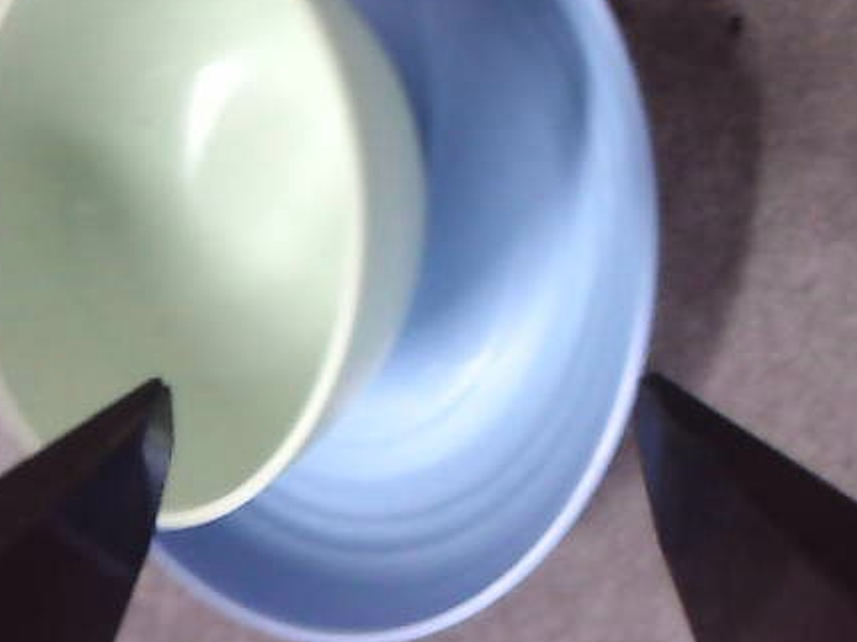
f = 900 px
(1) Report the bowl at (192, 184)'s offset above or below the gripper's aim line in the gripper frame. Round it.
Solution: 0.02 m down
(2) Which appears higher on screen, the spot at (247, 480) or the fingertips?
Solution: the fingertips
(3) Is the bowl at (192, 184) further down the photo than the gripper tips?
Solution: no
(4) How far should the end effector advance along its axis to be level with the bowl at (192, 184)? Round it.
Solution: 0.14 m
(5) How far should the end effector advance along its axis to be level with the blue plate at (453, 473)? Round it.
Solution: 0.07 m
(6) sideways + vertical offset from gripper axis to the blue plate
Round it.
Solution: 0.01 m to the right; 0.07 m down
